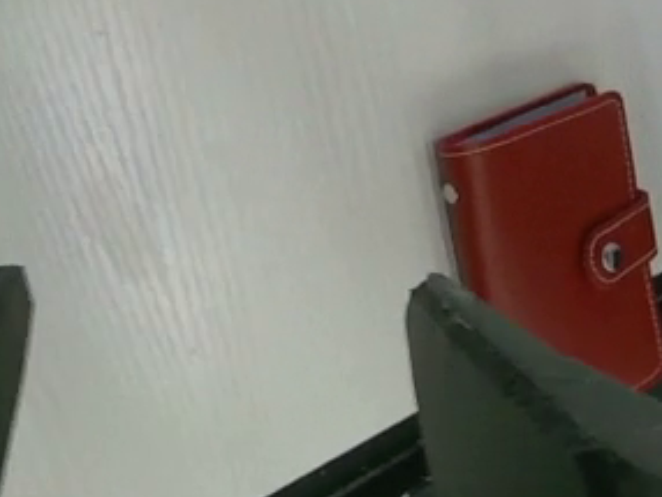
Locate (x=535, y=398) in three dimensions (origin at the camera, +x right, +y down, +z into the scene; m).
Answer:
(0.021, 0.015, 0.098)

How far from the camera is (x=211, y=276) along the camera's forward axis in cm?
25.1

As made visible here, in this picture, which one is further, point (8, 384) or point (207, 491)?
point (207, 491)

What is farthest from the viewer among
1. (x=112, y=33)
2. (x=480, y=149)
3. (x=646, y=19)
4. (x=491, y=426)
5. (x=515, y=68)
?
(x=646, y=19)

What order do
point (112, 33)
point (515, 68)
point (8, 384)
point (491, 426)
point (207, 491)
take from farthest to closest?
point (515, 68)
point (207, 491)
point (112, 33)
point (8, 384)
point (491, 426)

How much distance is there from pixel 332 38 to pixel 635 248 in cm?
13.1

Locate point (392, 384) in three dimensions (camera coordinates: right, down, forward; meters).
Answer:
(0.018, 0.042, 0.294)

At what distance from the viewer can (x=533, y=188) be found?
29.4 cm

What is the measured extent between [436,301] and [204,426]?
0.451 feet

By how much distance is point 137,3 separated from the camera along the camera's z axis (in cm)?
22.9

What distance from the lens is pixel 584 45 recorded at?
0.327 metres

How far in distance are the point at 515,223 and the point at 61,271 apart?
0.142 m

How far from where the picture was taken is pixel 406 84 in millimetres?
283

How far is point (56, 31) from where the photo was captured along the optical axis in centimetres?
21.7

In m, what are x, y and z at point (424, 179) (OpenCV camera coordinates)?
(0.029, -0.022, 0.292)

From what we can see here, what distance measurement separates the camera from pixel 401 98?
0.283 meters

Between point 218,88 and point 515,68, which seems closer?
point 218,88

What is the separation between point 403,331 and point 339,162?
60 mm

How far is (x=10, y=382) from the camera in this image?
0.133 m

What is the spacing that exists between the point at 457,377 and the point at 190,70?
0.146m

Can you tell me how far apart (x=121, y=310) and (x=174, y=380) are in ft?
0.086

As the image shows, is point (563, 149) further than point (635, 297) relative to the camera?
No

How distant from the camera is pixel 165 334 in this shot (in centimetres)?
24.5
